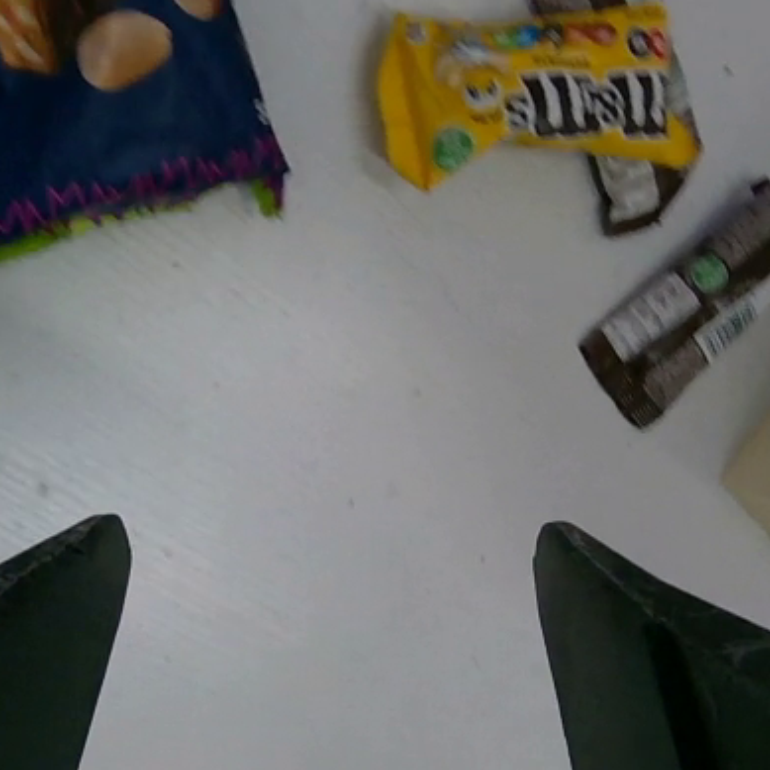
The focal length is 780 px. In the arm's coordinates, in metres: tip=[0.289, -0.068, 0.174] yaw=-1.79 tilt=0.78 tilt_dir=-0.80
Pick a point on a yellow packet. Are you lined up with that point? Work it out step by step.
Yellow packet: at (571, 80)
Spot straight below the gripper: (139, 397)
Error right in the picture ≈ 0.159 m
Error up in the picture ≈ 0.114 m
Picture right, in the arm's axes = (cos(yaw), sin(yaw)) = (cos(-1.79), sin(-1.79)) = (-0.217, -0.976)
Picture up, in the arm's axes = (-sin(yaw), cos(yaw)) = (0.976, -0.217)
Move = error right * picture right + error up * picture up = 0.159 * (-0.217, -0.976) + 0.114 * (0.976, -0.217) = (0.077, -0.180) m
New position = tip + move = (0.289, -0.068) + (0.077, -0.180) = (0.366, -0.248) m
Length of the move = sqrt(0.077^2 + (-0.180)^2) = 0.196 m
Lined up (within 0.02 m)? 0.196 >= 0.02, so no
